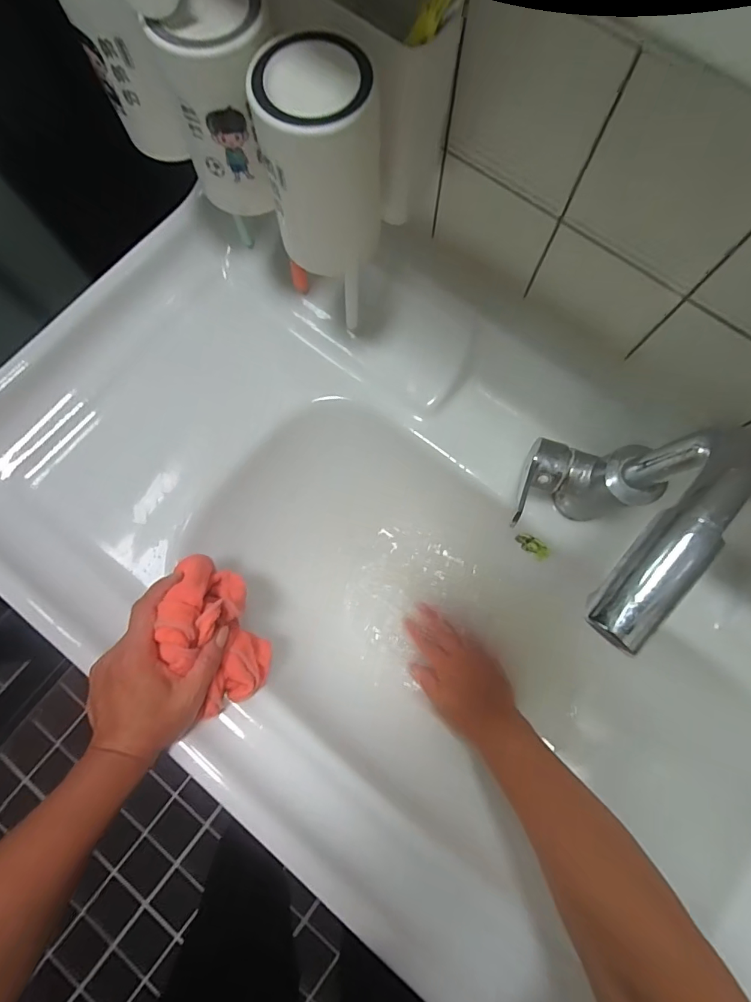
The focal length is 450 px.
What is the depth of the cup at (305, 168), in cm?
28.9
